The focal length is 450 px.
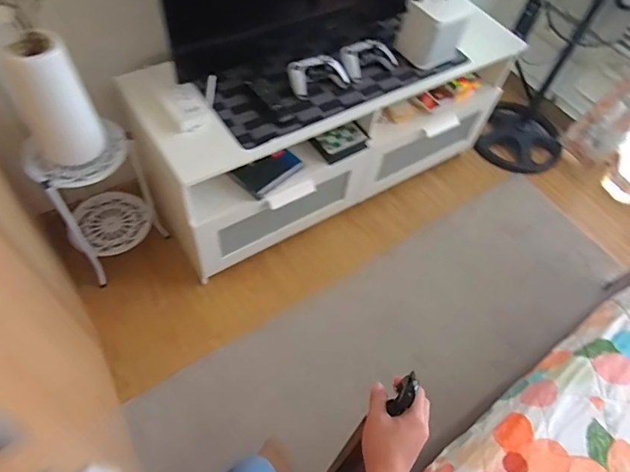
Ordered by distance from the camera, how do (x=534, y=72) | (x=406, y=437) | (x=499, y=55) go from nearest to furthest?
1. (x=406, y=437)
2. (x=499, y=55)
3. (x=534, y=72)

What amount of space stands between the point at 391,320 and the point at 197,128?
82.1 centimetres

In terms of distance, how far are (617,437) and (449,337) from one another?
0.60 meters

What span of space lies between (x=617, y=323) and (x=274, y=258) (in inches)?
36.89

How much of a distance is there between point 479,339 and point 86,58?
1298mm

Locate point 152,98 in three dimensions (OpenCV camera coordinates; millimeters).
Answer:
(-384, -323, 1069)

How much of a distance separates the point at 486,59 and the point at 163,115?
3.044 feet

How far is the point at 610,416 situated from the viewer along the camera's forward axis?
0.84 m

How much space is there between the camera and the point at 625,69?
1638mm

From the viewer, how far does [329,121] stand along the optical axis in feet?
3.71

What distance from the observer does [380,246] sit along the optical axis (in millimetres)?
1581

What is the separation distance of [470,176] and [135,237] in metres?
1.25

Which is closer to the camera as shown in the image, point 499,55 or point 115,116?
point 115,116

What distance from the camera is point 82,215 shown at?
135.6 centimetres

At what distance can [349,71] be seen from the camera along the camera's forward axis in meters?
1.20

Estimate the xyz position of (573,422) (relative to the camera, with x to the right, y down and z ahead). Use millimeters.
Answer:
(481, 345, 832)

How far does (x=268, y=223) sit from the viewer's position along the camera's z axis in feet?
4.33

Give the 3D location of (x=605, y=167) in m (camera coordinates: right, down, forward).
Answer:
(1.123, -0.263, 1.738)

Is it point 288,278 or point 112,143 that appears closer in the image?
point 112,143

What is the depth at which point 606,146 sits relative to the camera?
169.4 centimetres

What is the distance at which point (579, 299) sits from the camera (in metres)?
1.43

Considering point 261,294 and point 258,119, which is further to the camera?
point 261,294

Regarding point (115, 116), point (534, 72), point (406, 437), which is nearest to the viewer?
point (406, 437)
